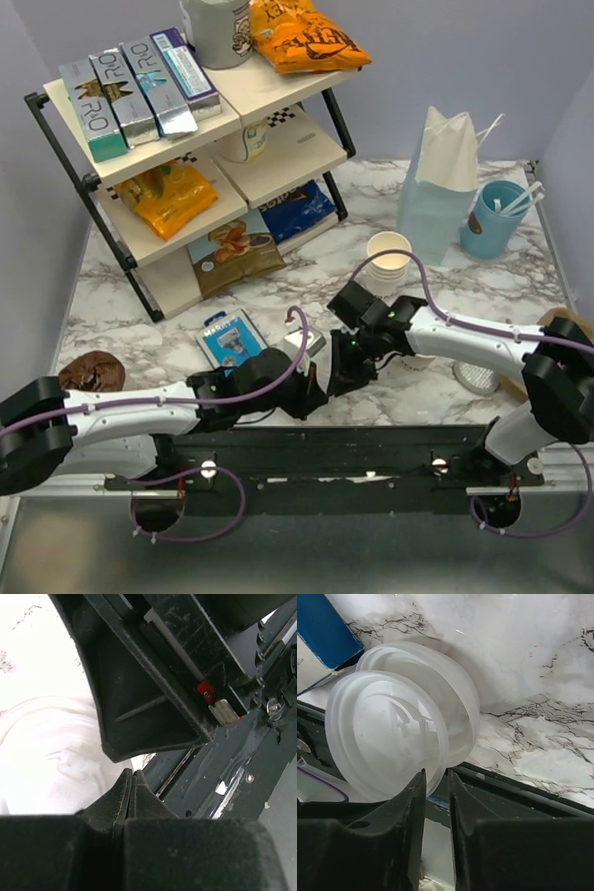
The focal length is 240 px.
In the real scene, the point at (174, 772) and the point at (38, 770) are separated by 13.4 centimeters, point to point.
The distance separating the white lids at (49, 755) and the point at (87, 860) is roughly 15.0 centimeters.
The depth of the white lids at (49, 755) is 18.0 centimeters.
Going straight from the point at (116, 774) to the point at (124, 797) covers 10.2 centimeters.
